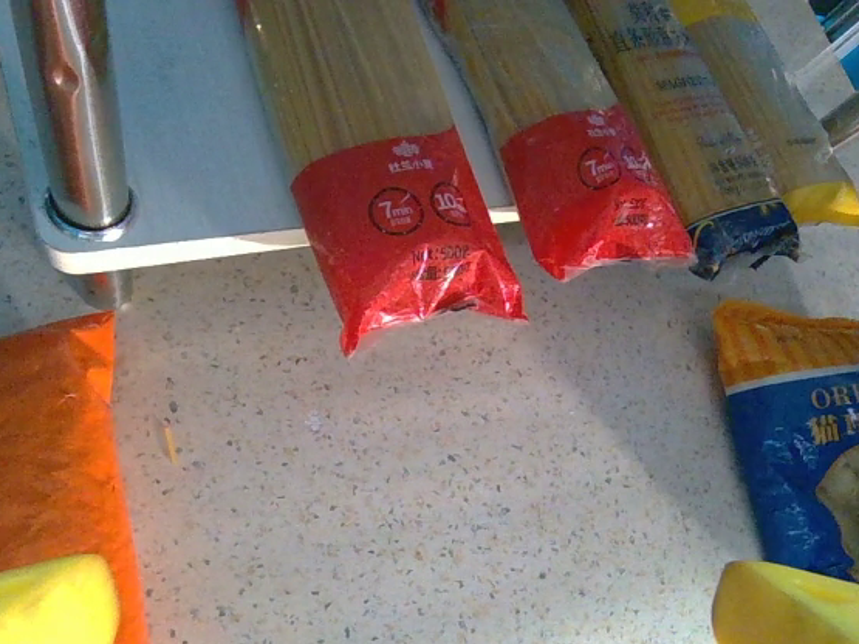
- Dragging the orange bag located at (13, 463) to the right in the image: toward the centre or away from the centre?
- toward the centre
- To centre the red spaghetti pack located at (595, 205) in the photo, should the red spaghetti pack be slid right or left, as seen from the camera?
- left
- Which half of the photo would a careless crop have to discard to lose the part of the orange bag located at (13, 463), left or right?
- left
- Shifting the gripper to the camera's right: is that moving closer to the red spaghetti pack?
- yes
